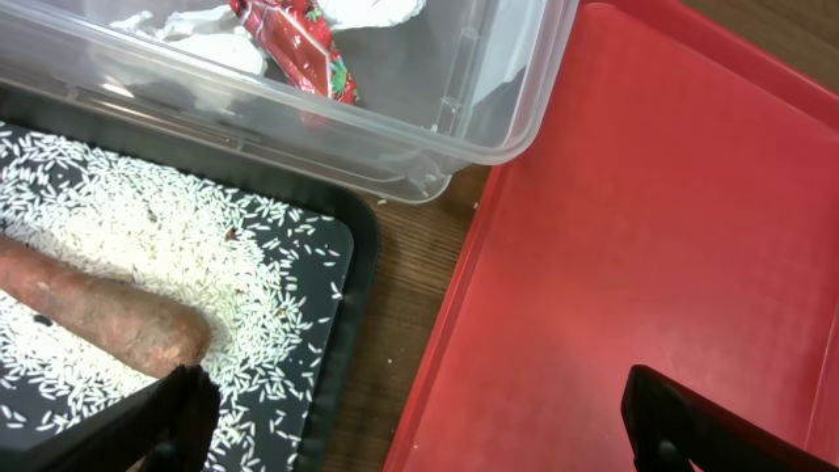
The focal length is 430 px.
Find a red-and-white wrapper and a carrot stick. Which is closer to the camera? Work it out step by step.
Red-and-white wrapper: pixel (299, 51), depth ~ 21.4 cm
Carrot stick: pixel (106, 312), depth ~ 18.4 cm
Depths: 18.4 < 21.4
Closer to the camera: carrot stick
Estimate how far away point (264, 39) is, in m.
0.211
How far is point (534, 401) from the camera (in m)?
0.255
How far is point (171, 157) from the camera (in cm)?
21.2
